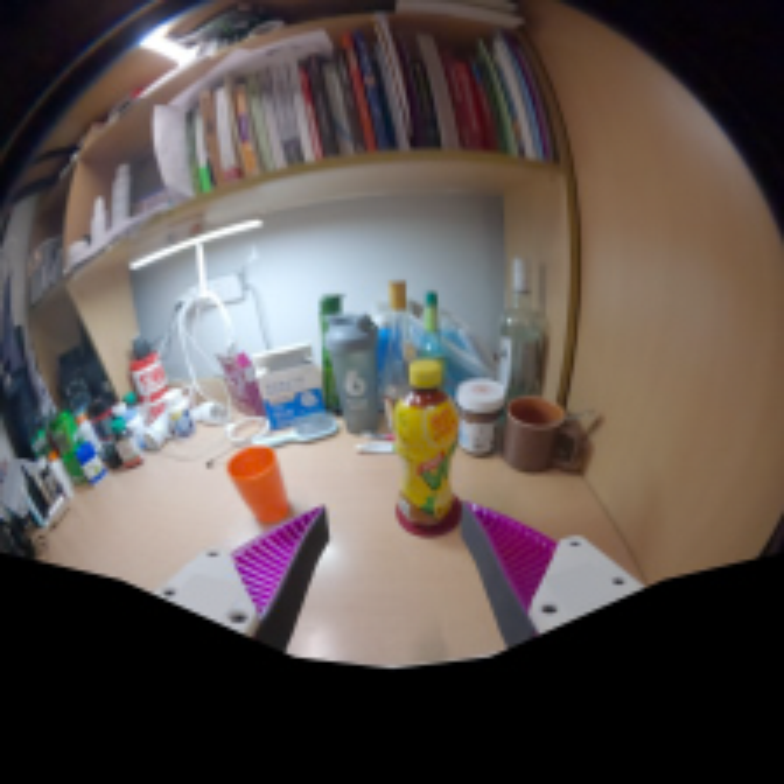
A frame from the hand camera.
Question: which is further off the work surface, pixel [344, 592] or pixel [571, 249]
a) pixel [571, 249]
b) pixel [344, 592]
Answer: a) pixel [571, 249]

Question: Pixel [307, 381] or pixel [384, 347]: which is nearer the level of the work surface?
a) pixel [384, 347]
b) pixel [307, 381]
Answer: b) pixel [307, 381]

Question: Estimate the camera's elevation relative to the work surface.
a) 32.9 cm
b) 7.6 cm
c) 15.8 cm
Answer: a) 32.9 cm

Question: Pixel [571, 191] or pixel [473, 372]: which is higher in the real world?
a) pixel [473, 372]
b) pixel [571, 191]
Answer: b) pixel [571, 191]

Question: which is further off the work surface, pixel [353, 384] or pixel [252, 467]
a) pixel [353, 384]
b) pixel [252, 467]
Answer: a) pixel [353, 384]

